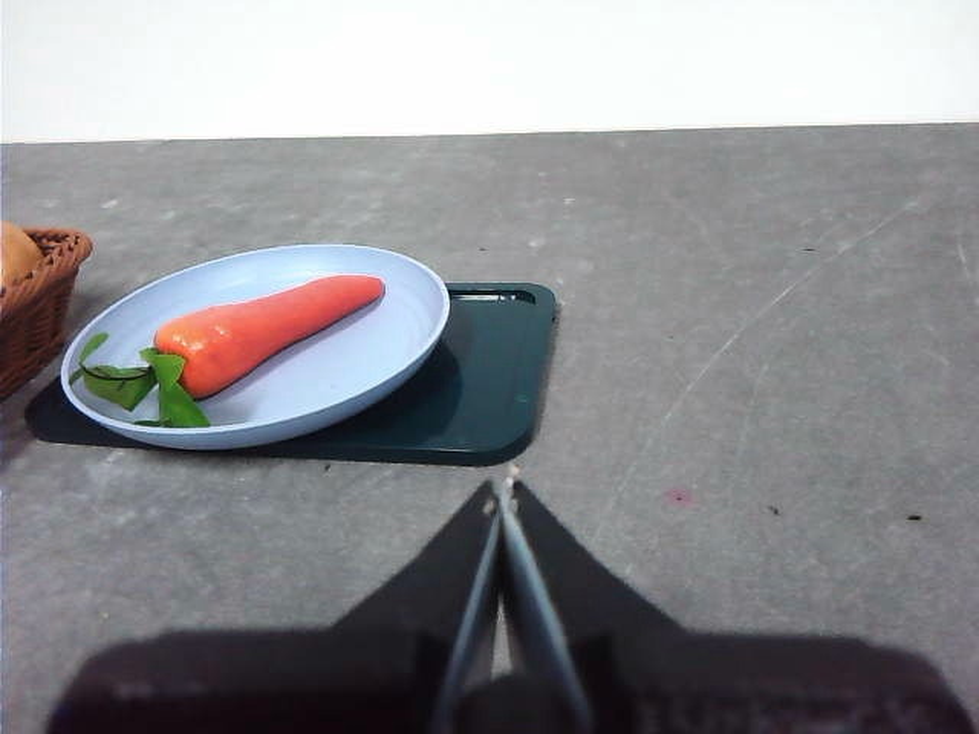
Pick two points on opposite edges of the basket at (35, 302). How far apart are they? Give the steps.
Physical size ≈ 10.6 cm
Edges: (8, 395), (58, 230)
Size in pixels = √((58 - 8)² + (395 - 230)²) = 172 px
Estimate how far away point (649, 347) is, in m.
0.395
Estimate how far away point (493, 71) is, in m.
0.733
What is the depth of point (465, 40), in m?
0.720
